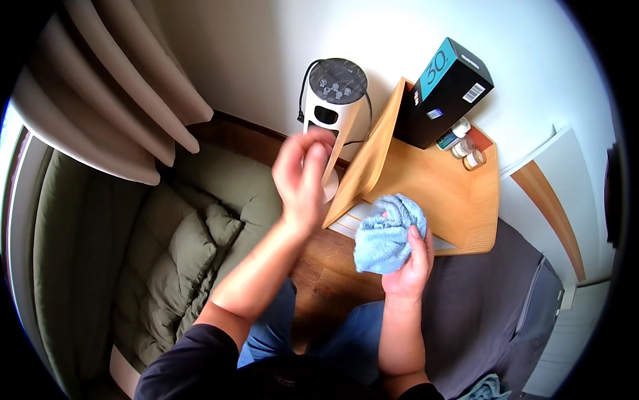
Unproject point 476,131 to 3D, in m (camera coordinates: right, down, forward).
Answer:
(0.431, -0.166, 0.380)

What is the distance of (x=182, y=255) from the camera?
1.875ft

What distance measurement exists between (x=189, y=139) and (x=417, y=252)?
63.8cm

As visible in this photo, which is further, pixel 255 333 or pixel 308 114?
pixel 308 114

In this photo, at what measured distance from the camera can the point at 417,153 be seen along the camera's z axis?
0.44 m

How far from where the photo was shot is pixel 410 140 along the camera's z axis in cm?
42.0

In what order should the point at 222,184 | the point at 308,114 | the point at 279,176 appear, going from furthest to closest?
the point at 222,184, the point at 308,114, the point at 279,176

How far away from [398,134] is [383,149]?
0.15 m

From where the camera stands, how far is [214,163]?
2.459ft

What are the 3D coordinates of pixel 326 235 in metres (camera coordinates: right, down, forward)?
(0.072, 0.167, 0.845)

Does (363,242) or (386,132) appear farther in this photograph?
(386,132)

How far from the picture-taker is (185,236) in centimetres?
59.5

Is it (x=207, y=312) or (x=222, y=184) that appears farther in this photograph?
(x=222, y=184)

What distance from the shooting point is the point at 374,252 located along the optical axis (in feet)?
0.87

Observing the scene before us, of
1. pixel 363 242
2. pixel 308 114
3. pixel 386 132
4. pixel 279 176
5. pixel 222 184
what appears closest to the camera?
pixel 279 176

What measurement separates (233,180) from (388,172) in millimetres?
531

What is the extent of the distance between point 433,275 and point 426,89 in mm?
462

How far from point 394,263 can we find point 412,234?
50 mm

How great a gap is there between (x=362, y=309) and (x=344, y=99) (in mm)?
539

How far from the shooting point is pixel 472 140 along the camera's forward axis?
39.9 centimetres

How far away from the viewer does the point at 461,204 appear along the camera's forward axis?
1.317 feet

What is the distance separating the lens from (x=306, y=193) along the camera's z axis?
242mm

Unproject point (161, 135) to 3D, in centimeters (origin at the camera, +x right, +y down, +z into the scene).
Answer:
(-49.5, -20.3, 53.4)
